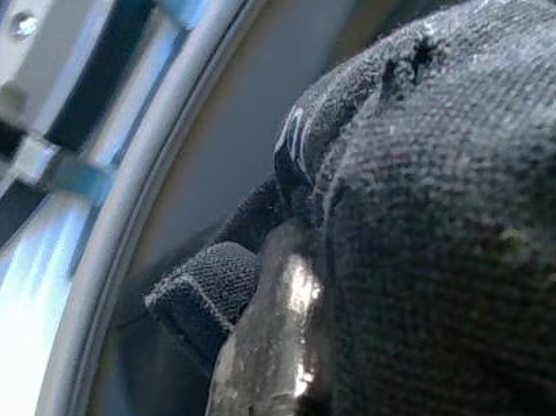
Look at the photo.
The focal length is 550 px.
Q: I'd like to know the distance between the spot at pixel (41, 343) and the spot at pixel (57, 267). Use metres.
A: Approximately 0.027 m.
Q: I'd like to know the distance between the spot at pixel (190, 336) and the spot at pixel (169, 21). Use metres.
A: Approximately 0.132 m.
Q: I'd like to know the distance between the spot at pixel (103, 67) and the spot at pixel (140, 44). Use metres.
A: Approximately 0.015 m.
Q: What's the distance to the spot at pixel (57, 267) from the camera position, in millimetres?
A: Approximately 197 mm.
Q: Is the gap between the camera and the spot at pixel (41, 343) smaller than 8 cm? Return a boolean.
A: False
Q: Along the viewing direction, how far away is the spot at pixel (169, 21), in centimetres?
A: Approximately 19.2 cm.
